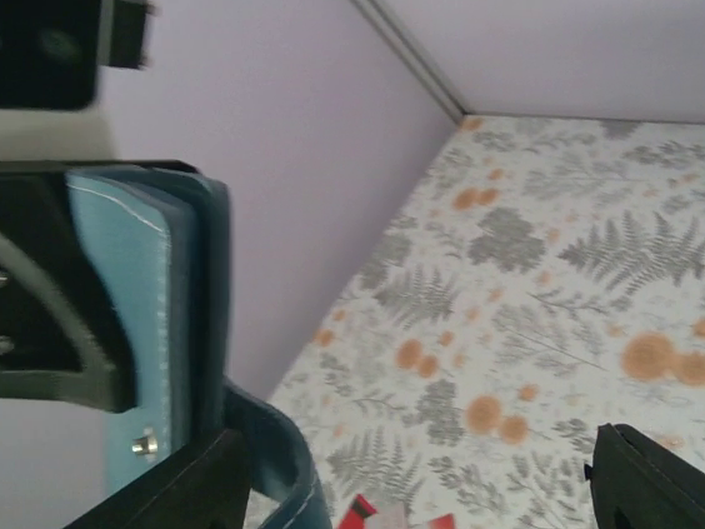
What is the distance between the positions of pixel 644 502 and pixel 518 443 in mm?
459

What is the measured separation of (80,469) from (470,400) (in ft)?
1.865

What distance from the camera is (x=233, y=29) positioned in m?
0.718

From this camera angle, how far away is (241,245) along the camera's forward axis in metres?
0.803

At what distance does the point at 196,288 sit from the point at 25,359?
8.8cm

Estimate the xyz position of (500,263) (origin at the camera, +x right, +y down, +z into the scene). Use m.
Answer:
(0.180, -0.002, 0.635)

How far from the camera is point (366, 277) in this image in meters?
0.816

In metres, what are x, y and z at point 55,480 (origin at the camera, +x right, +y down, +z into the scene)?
(-0.401, 0.295, 0.779)

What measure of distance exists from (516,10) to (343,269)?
46.4cm

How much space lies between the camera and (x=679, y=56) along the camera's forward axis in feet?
1.613

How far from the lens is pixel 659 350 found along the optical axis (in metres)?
0.441

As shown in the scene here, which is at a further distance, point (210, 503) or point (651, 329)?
point (651, 329)

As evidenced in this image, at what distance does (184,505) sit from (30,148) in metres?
0.144

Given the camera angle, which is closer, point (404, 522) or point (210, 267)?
point (210, 267)

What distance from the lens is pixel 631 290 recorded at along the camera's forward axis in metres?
0.490

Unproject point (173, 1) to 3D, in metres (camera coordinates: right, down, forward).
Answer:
(-0.216, -0.320, 0.680)

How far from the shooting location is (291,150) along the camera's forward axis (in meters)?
0.798

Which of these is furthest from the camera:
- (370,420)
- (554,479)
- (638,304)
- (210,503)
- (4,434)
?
(4,434)

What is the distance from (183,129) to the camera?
0.726 metres

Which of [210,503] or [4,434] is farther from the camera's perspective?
[4,434]

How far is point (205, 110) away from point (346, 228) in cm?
27.3

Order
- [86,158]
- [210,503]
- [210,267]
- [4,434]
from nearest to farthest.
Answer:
[210,503]
[210,267]
[86,158]
[4,434]

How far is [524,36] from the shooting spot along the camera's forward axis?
2.047ft
